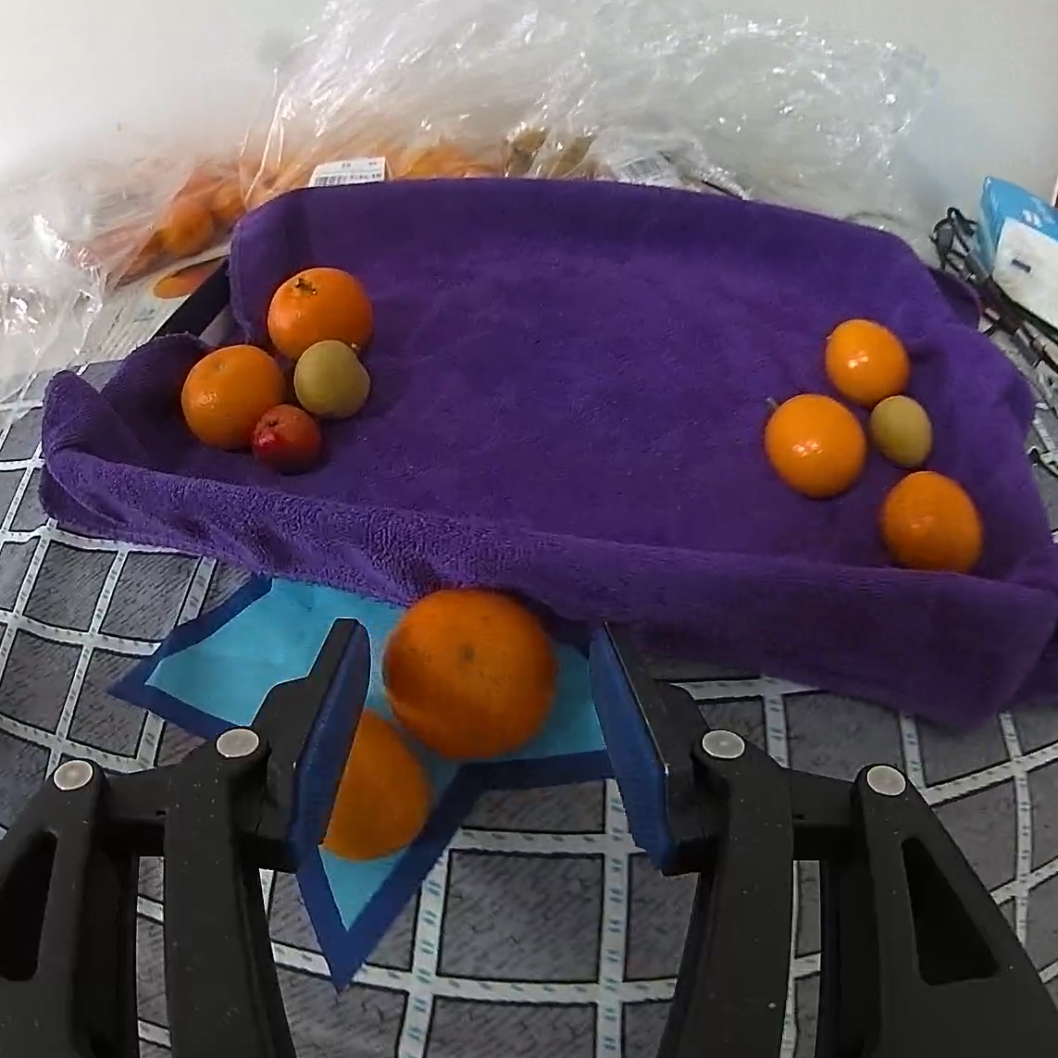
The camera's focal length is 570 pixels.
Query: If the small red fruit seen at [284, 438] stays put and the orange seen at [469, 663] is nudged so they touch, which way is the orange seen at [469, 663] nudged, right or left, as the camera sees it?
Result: Left.
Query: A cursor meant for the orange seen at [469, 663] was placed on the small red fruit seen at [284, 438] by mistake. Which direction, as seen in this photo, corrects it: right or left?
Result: Right.
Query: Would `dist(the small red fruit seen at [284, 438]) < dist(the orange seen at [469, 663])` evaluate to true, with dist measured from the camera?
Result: No.
